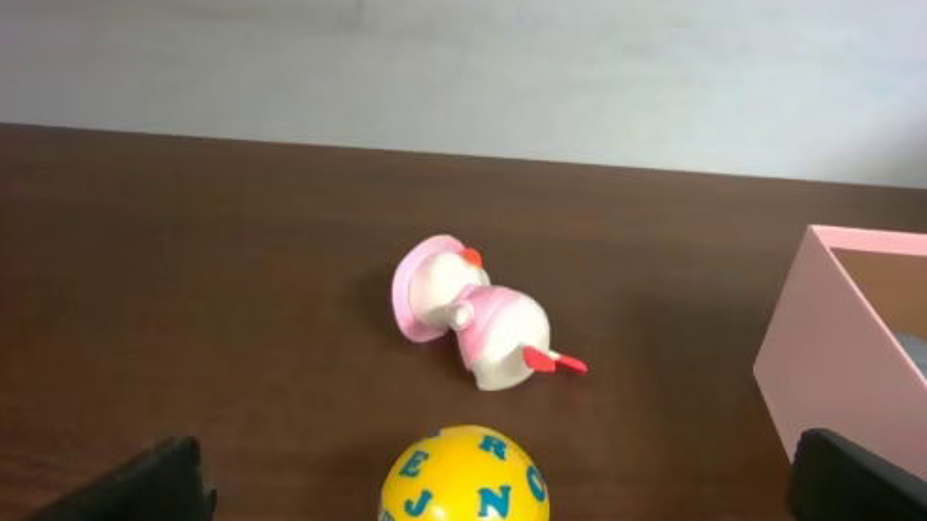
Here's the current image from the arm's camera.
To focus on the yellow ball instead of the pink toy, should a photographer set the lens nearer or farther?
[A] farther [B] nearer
[B]
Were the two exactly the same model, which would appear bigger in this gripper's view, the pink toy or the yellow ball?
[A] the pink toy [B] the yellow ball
[B]
